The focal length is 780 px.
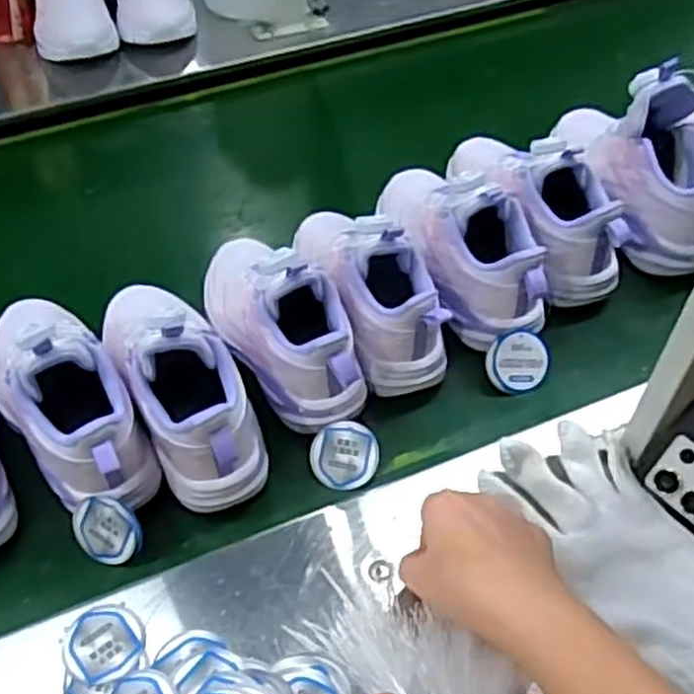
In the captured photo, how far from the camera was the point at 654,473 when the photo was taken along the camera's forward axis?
1.685 ft

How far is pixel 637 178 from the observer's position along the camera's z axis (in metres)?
0.684

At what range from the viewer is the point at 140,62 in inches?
34.69

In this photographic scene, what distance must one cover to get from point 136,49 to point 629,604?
76.0 centimetres

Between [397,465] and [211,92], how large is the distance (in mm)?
521

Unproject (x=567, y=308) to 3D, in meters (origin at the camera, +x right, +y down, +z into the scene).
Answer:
(0.188, -0.032, 0.677)

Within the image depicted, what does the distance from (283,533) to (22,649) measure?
0.568ft

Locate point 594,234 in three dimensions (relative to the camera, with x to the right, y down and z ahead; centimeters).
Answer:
(19.2, -8.7, 62.0)

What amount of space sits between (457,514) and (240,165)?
0.531 metres

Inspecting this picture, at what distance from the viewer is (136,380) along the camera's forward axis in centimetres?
51.1

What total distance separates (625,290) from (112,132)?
55.4 cm

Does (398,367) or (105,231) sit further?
(105,231)

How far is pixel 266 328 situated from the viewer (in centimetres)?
55.6

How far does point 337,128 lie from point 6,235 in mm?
362

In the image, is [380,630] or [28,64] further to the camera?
[28,64]

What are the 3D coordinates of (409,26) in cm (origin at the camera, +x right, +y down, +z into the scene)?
(7.6, -39.6, 99.5)

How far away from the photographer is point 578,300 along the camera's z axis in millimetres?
666

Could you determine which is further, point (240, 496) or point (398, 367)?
point (398, 367)

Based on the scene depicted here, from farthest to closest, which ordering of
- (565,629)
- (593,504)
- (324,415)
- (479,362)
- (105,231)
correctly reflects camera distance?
(105,231) → (479,362) → (324,415) → (593,504) → (565,629)

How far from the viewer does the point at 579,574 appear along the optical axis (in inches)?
18.39

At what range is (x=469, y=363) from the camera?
626mm

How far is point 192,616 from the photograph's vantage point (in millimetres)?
466

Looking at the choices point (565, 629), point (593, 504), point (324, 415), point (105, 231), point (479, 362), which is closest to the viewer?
point (565, 629)
